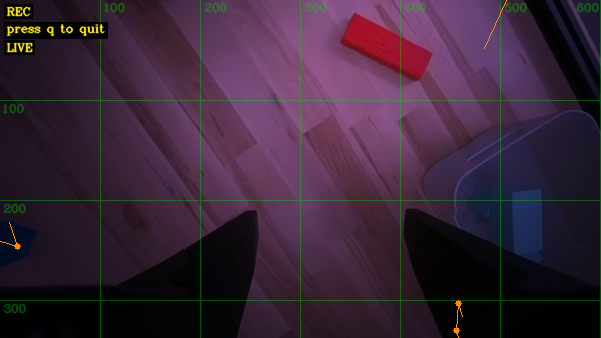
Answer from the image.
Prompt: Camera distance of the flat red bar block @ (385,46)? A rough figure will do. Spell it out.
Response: three hundred four millimetres

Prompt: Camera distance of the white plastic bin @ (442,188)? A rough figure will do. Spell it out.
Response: two hundred eighty-three millimetres

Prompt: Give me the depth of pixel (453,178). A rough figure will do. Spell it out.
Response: two hundred sixty-five millimetres

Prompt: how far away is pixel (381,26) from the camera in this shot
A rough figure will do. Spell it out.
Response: three hundred two millimetres

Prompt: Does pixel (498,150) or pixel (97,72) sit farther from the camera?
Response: pixel (97,72)

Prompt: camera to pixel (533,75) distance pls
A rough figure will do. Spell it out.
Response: three hundred thirty-one millimetres

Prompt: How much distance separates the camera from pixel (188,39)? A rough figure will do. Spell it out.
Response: three hundred six millimetres

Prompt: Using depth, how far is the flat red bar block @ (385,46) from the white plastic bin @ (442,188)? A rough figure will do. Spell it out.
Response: one hundred fifty millimetres

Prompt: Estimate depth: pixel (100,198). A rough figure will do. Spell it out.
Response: three hundred seventeen millimetres

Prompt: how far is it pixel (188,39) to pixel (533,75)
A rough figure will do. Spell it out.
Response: three hundred seventy millimetres

